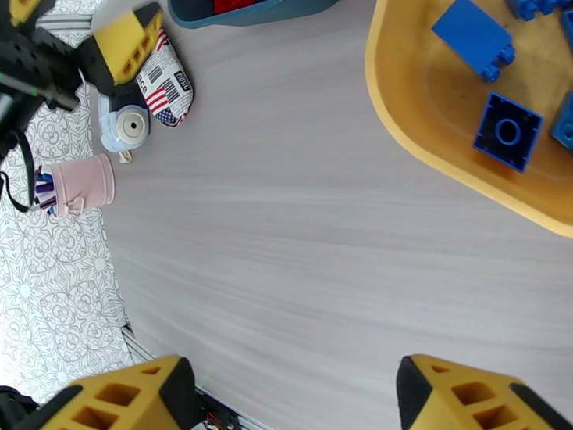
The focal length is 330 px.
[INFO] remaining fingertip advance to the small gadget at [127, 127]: 0.304 m
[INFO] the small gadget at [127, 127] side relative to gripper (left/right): left
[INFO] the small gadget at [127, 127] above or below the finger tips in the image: above
